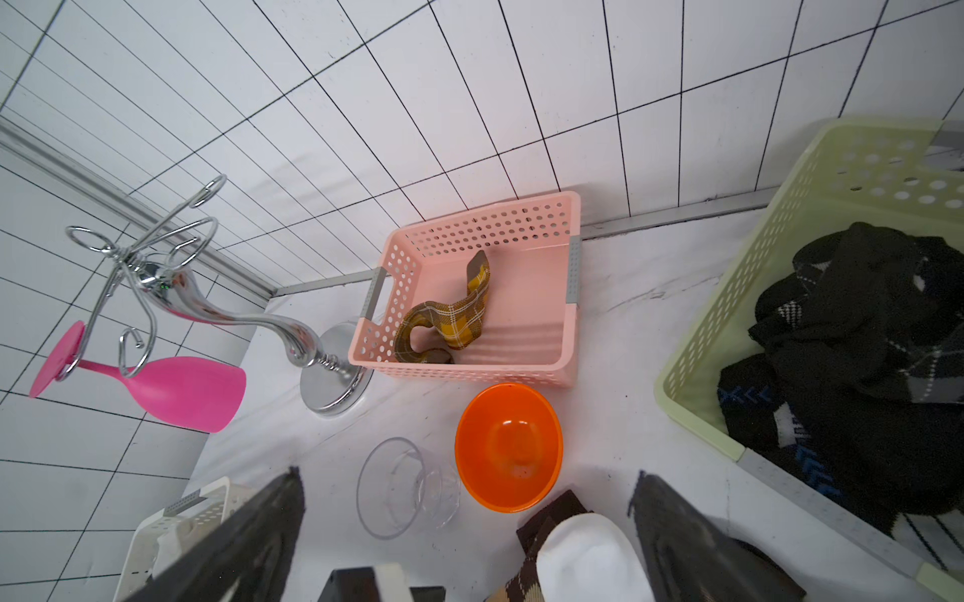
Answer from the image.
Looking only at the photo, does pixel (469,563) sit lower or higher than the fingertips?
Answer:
Lower.
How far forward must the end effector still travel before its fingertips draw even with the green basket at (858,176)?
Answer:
0.265 metres.
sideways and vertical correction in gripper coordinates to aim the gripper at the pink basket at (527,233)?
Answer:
Right 0.078 metres, down 0.043 metres.
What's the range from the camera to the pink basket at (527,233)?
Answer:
0.469 metres.
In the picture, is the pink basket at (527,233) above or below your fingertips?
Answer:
Above.
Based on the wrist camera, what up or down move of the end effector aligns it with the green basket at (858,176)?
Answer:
Up 0.045 metres.
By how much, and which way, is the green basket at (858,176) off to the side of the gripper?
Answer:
Right 0.357 metres.
